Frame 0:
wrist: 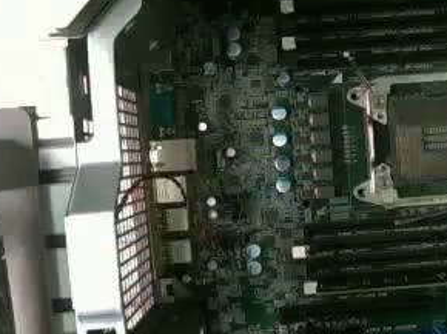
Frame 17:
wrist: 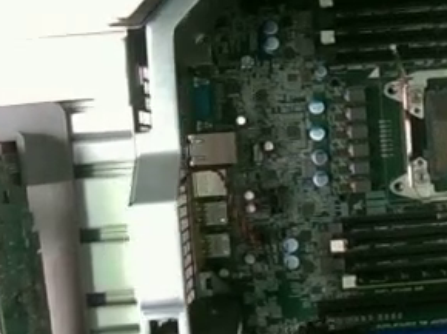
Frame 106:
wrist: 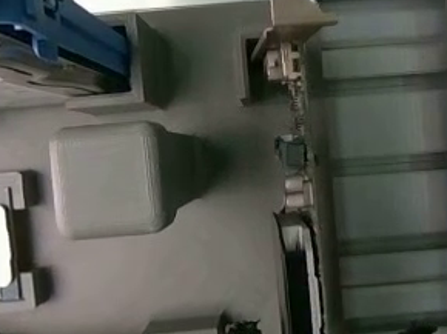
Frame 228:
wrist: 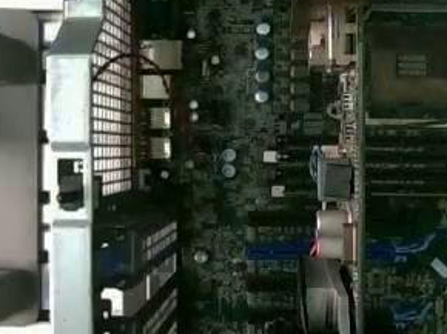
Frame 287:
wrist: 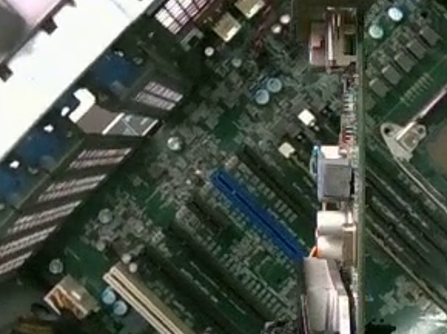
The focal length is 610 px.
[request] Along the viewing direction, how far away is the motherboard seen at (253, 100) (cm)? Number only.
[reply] 35.4
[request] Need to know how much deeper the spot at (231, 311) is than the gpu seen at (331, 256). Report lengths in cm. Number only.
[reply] 20.5
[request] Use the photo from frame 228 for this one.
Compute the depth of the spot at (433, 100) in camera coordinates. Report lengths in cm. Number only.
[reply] 36.4
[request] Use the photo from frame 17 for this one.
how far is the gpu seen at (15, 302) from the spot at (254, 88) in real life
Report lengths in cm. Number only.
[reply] 17.1
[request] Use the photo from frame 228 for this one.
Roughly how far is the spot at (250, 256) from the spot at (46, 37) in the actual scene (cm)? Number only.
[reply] 19.8
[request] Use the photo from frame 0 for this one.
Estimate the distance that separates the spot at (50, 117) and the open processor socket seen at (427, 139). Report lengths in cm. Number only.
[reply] 22.8
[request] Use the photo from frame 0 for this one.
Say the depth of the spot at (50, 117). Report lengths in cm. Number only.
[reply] 38.5
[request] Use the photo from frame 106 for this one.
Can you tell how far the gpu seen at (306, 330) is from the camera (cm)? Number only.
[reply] 22.0
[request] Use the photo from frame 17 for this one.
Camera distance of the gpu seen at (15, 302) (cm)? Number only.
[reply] 32.1
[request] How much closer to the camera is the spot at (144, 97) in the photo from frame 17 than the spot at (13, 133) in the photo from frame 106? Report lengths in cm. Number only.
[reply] 8.2
